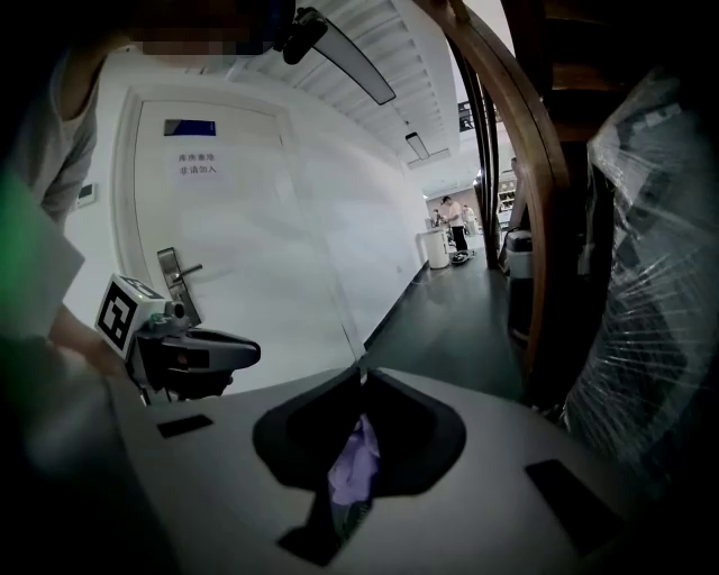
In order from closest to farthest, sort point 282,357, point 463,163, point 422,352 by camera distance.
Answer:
1. point 282,357
2. point 422,352
3. point 463,163

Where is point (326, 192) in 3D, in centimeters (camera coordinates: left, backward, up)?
(31.0, -123.7, 75.3)

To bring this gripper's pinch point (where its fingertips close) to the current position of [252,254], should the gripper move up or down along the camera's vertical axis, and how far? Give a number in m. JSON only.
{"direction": "up", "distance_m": 0.216}

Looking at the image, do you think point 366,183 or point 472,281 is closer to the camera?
point 366,183

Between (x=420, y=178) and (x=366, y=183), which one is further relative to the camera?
(x=420, y=178)

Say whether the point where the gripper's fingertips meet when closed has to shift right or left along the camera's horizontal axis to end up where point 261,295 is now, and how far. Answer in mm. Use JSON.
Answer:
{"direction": "left", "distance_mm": 520}

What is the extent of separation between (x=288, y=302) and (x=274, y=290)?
0.107 meters

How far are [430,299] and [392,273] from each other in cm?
57.2

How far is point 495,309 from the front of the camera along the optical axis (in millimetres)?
1358

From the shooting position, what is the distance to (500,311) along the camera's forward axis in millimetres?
1303

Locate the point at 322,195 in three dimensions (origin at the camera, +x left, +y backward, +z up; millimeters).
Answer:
(326, -1203, 704)

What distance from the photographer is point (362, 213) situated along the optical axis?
64.86 inches

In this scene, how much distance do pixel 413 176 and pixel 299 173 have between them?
408.4 cm

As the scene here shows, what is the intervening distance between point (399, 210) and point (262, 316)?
2.547 m

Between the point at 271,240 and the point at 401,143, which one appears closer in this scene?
the point at 271,240

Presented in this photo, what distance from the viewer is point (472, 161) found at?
11.833 feet

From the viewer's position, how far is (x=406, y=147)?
283.7cm

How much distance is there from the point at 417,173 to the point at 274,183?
4630 millimetres

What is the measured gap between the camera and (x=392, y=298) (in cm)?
202.6

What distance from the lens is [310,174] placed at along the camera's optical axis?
1.105 m

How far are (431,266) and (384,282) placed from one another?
1.772 metres

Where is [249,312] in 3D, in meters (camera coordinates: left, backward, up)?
(0.557, -0.726, -0.126)

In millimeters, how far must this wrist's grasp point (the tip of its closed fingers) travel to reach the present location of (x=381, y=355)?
1326

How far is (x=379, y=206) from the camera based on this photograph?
6.559 feet

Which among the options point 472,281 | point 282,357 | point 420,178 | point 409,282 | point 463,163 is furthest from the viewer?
point 420,178

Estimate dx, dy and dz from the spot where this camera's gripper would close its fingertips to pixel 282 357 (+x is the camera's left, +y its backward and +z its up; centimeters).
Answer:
(44.8, -73.7, -33.8)

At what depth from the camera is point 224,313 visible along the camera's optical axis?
626 mm
